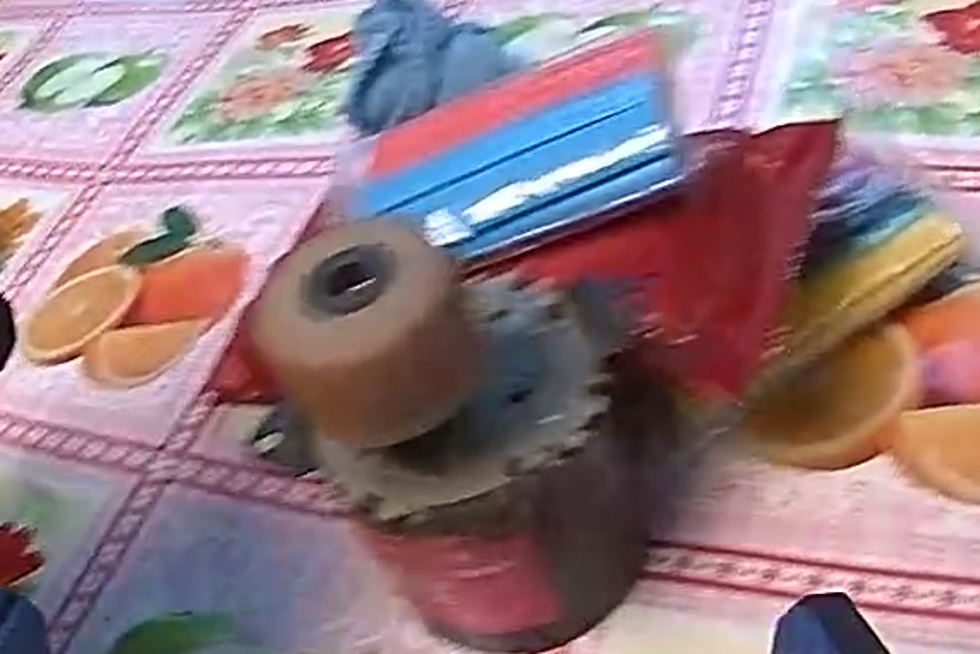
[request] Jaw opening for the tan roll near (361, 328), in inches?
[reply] 1.2
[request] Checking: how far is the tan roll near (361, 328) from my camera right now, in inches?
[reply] 6.2
